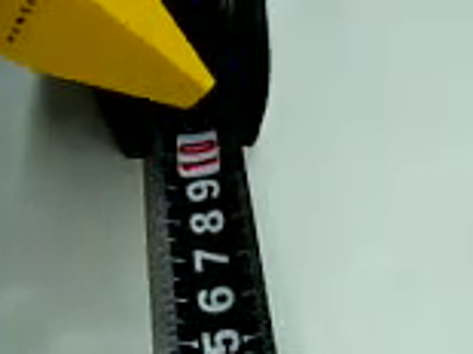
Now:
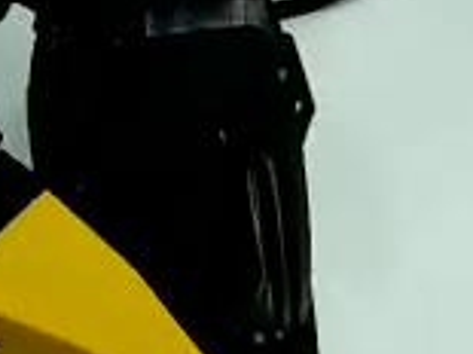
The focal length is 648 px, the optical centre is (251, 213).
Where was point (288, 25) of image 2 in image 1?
out of view
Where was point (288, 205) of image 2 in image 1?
out of view
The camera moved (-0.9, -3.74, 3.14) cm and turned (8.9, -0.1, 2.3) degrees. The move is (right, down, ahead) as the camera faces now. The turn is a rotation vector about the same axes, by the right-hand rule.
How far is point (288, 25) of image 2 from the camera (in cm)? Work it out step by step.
In image 1: out of view, so can't triangulate
Estimated depth ≈ 23.3 cm
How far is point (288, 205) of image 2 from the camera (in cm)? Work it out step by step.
In image 1: out of view, so can't triangulate
Estimated depth ≈ 11.3 cm
